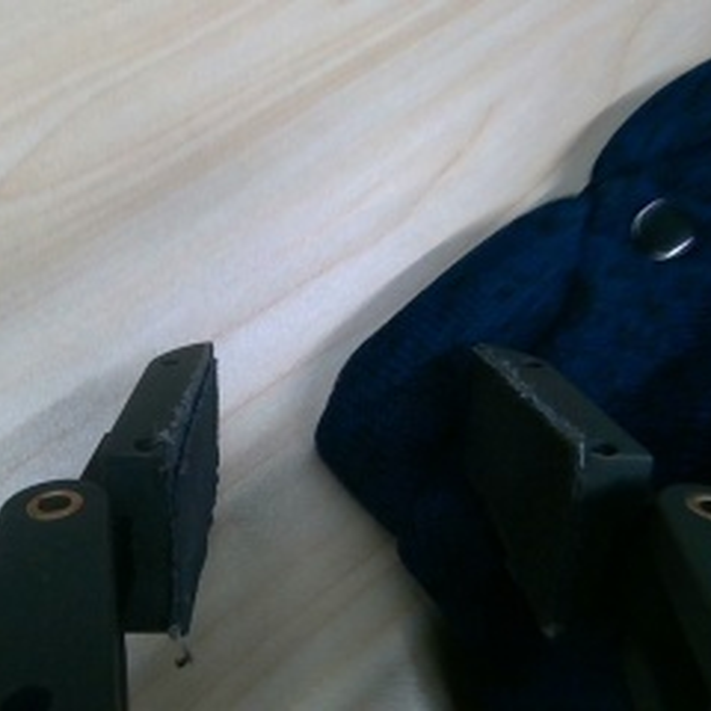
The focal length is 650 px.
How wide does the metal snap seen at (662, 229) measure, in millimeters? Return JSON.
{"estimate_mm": 12}

